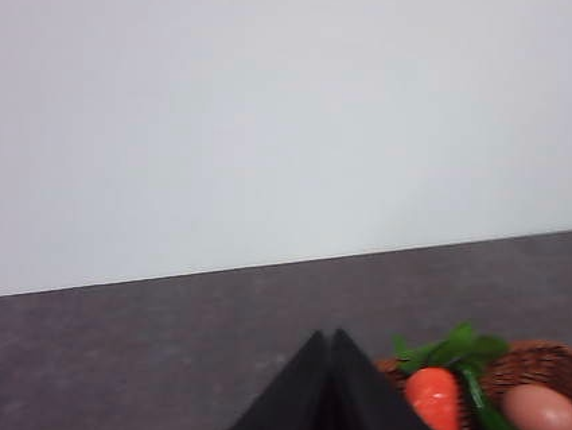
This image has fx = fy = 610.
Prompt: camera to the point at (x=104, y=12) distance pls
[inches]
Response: 25.2 in

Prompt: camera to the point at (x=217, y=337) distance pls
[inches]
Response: 25.4 in

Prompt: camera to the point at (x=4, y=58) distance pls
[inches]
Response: 25.4 in

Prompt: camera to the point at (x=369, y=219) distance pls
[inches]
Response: 30.7 in

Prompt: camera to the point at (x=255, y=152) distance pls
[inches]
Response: 28.3 in

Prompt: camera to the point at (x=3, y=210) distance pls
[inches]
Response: 27.8 in

